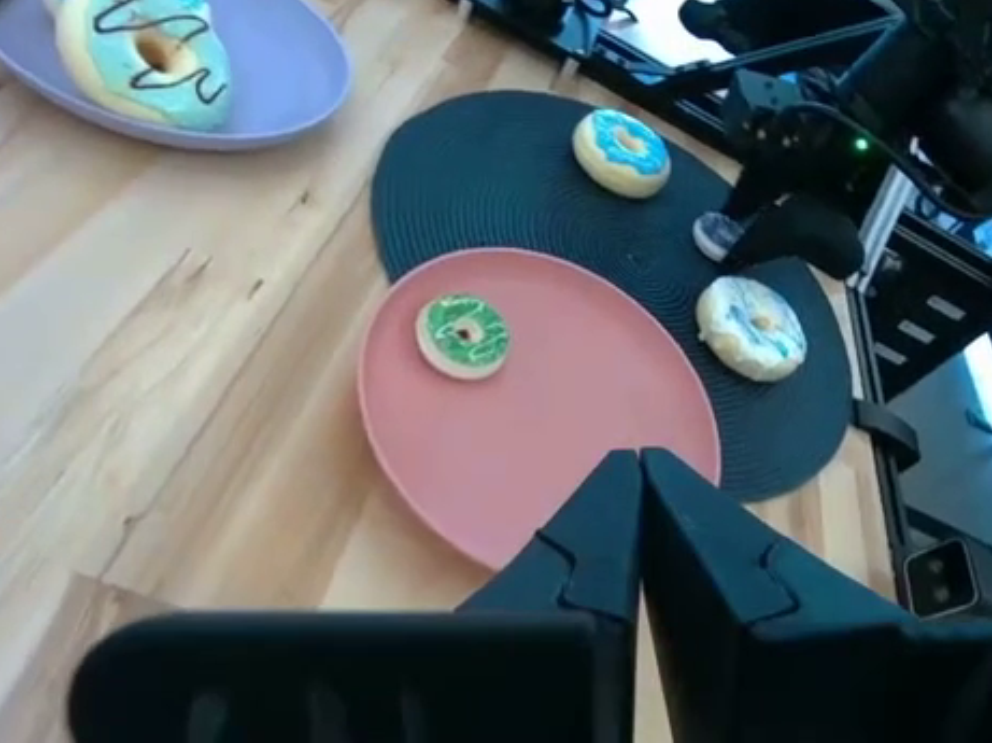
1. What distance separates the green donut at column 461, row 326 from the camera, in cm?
36.8 centimeters
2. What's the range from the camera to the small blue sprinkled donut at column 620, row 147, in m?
0.550 meters
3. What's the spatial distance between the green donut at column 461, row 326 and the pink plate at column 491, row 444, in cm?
6.5 centimeters
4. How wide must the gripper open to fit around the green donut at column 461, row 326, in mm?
49 millimeters
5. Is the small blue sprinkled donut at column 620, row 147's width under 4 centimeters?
no
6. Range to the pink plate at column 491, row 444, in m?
0.351 meters
